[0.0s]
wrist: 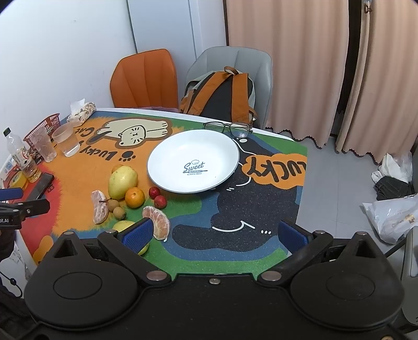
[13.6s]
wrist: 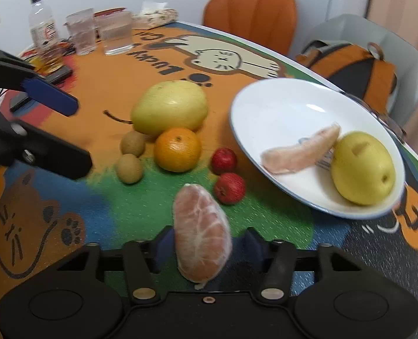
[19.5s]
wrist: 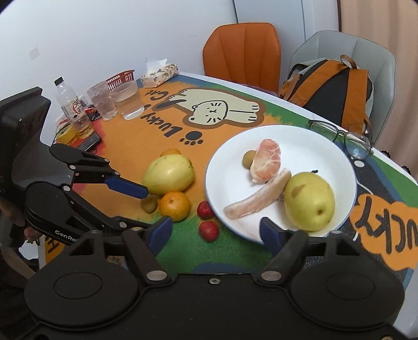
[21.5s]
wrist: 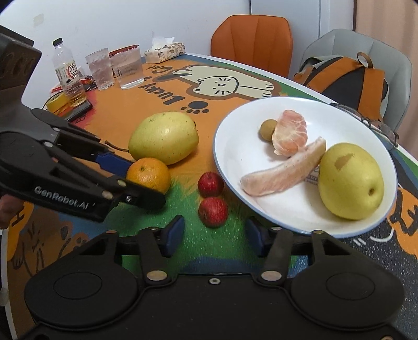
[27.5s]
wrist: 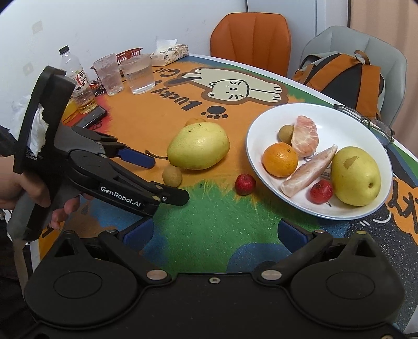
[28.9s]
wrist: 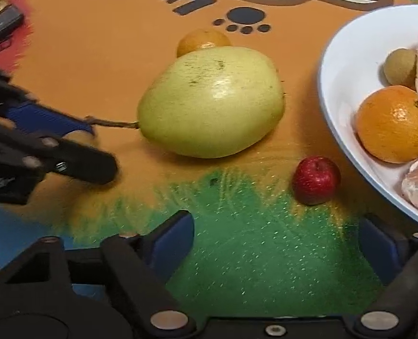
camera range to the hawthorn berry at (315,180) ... 16.8 centimeters.
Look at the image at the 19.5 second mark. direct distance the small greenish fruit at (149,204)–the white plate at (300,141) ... 25.4 centimeters.
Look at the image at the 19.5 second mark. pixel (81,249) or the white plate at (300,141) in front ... Pixel (81,249).
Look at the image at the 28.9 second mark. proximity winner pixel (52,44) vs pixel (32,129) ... Pixel (32,129).
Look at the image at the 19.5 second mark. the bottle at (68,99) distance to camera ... 44.0 centimeters.
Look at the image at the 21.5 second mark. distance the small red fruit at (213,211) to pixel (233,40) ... 111.6 centimeters.
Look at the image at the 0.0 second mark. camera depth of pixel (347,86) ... 116.8 centimeters.
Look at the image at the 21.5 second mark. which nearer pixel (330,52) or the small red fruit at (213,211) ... The small red fruit at (213,211).
